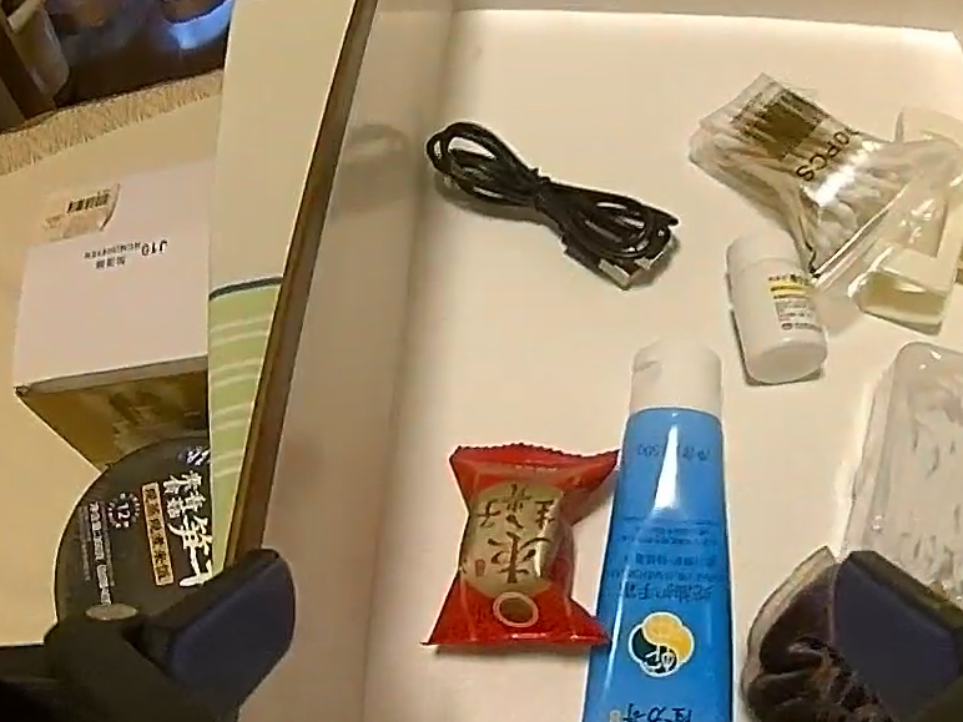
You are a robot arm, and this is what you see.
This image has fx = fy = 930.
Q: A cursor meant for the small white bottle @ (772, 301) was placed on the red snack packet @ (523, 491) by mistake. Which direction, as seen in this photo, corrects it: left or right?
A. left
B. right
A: B
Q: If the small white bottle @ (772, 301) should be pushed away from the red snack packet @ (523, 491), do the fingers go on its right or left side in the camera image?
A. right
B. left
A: B
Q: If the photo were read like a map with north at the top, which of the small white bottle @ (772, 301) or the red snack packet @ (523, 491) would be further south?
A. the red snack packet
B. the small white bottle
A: A
